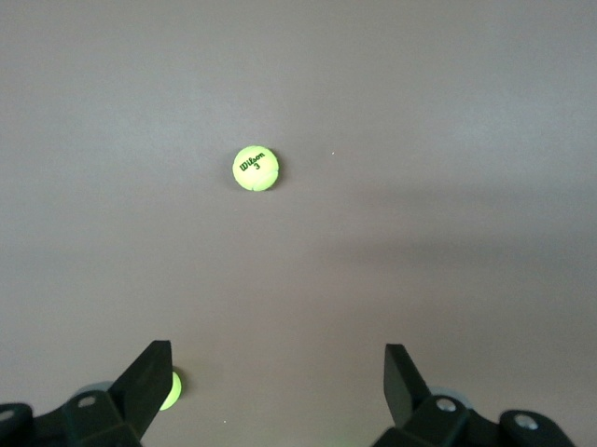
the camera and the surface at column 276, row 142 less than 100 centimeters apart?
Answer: Yes.
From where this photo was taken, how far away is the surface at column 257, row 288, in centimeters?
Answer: The depth is 62.3 centimeters.
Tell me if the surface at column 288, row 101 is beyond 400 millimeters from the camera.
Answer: Yes.
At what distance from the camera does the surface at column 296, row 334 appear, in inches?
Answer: Roughly 25.1 inches.
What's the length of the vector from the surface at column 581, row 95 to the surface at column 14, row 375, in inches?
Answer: 42.6 inches
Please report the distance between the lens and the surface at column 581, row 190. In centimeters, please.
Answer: Depth: 58.2 centimeters.
